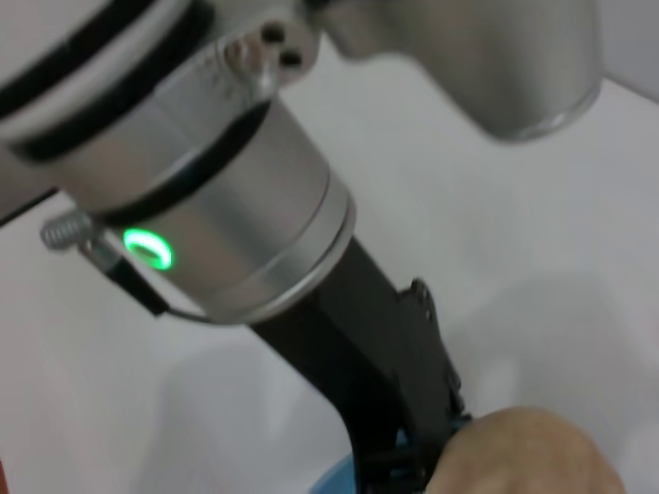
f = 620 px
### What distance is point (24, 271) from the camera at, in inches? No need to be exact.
24 in.

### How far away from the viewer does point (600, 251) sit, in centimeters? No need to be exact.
45 cm.

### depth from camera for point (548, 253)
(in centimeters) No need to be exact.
46 cm.

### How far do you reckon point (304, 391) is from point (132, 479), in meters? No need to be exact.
0.13 m.

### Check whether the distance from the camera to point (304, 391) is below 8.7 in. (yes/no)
No.

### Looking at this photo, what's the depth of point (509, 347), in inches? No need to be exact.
17 in.

